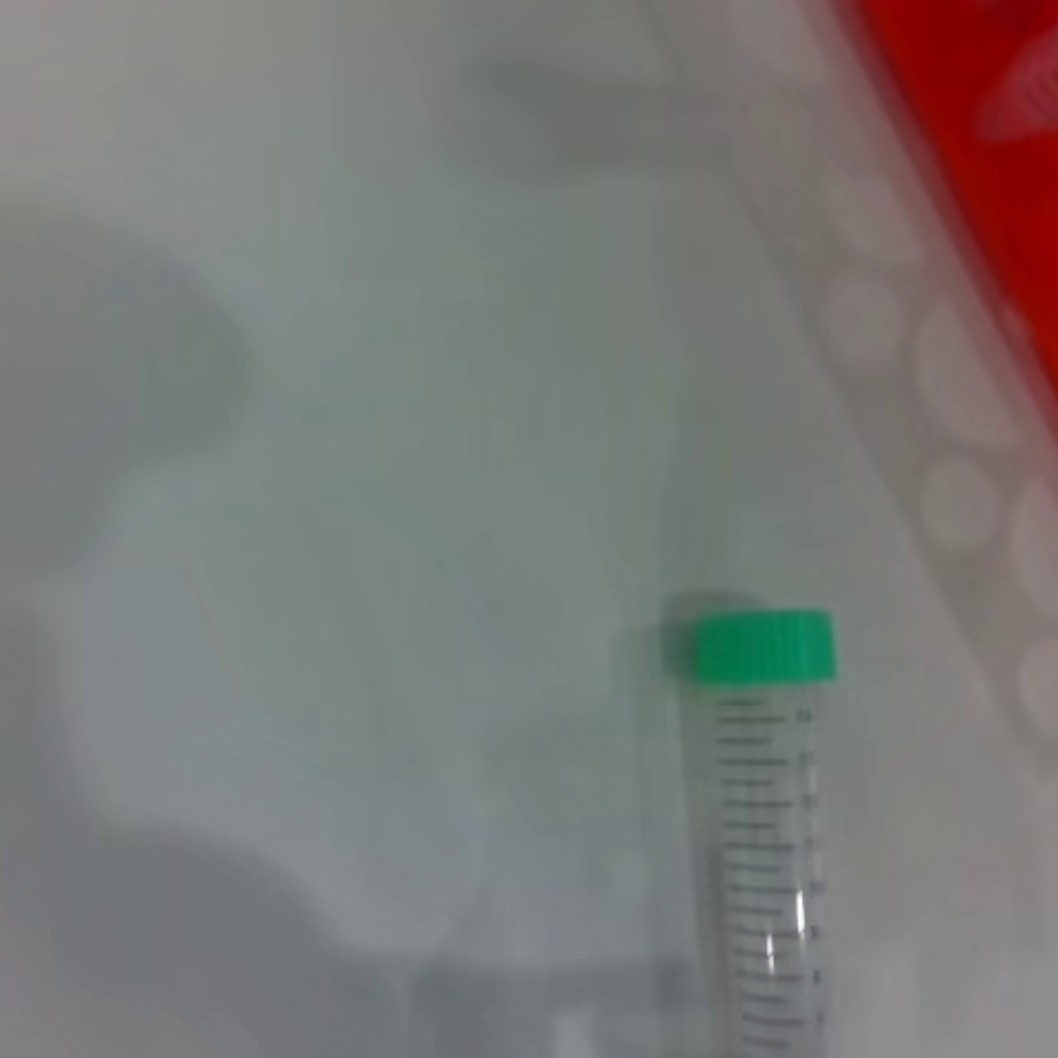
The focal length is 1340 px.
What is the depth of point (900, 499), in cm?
21.7
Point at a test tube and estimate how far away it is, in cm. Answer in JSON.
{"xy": [761, 671], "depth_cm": 18.9}
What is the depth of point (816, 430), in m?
0.213
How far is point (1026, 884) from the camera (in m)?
0.216
